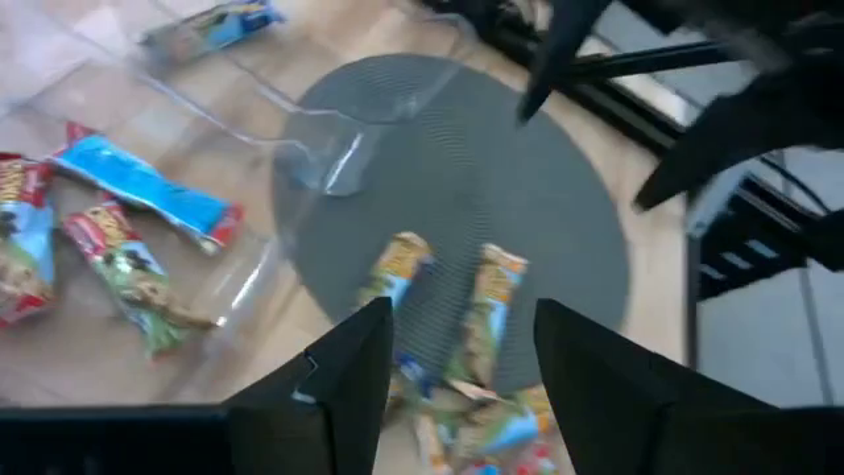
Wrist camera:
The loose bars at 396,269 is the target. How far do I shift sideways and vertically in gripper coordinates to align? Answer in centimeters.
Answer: left 3.4 cm / down 8.2 cm
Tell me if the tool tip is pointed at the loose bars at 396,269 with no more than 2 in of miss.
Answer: no
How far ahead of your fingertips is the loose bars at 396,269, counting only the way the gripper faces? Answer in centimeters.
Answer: 21.5 cm
